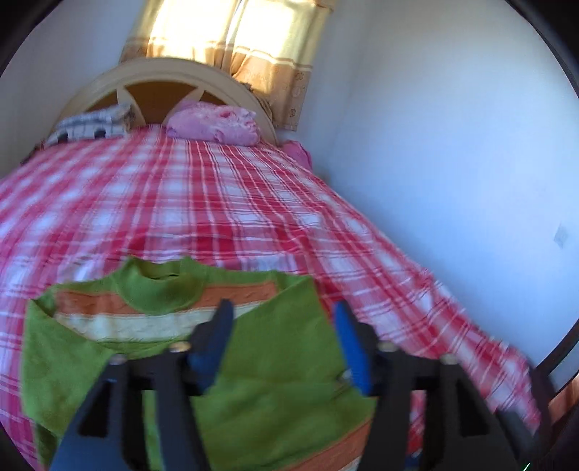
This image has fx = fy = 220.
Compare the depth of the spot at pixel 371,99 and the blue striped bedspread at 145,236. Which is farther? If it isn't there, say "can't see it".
can't see it

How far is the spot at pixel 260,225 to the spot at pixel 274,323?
~0.255m

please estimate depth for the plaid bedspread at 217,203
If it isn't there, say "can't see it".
~0.516m

